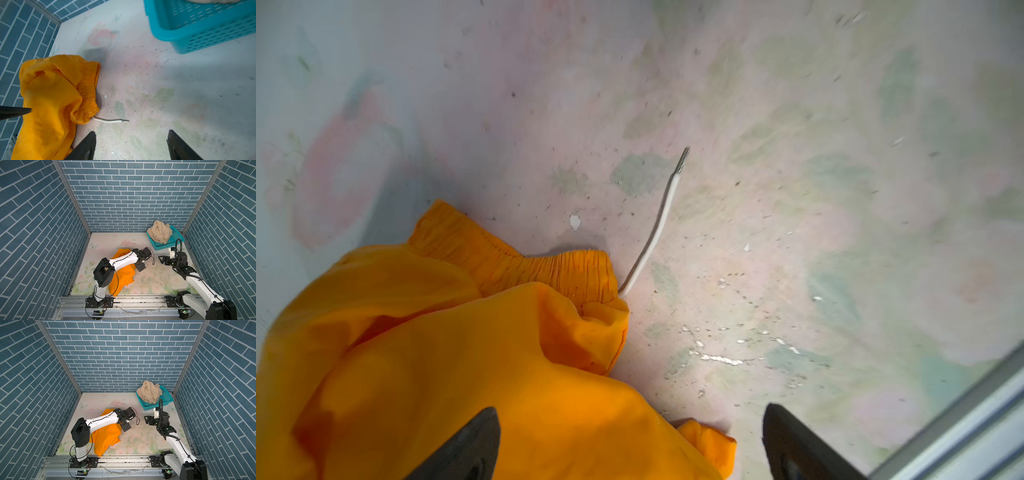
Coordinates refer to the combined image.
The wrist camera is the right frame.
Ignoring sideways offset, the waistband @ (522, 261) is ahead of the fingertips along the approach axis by 5.6 inches.
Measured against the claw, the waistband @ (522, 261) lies left.
